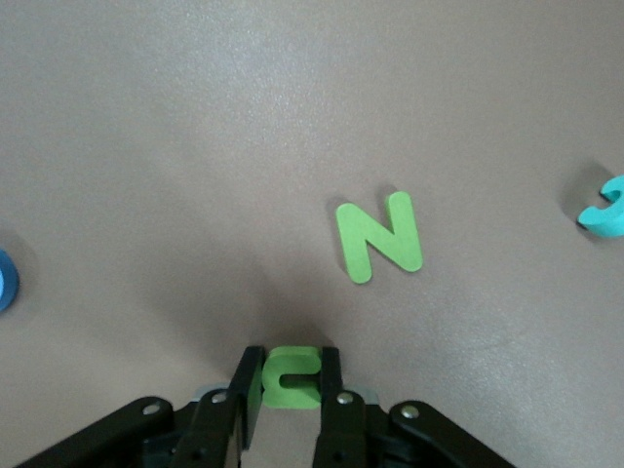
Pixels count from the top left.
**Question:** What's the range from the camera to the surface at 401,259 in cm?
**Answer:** 14.7 cm.

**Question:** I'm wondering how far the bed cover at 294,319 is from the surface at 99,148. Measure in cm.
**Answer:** No bed cover visible.

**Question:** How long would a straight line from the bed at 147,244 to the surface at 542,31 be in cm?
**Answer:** Not in this picture.

